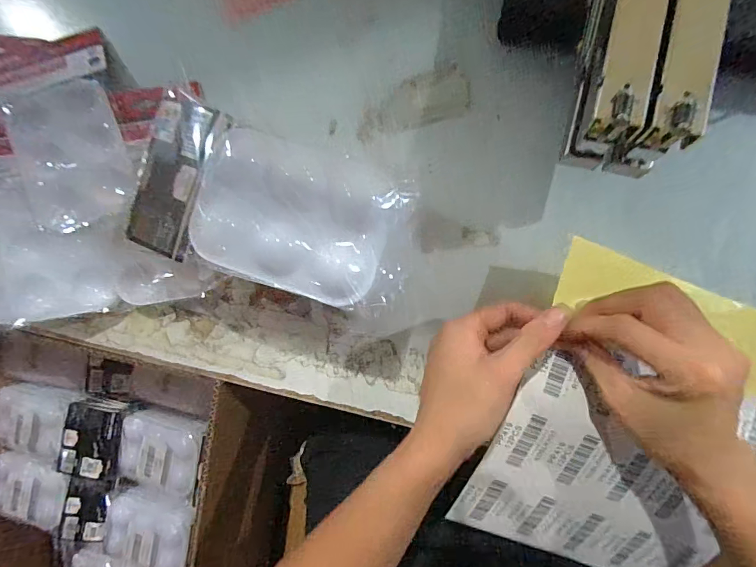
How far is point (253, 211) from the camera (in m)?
0.253
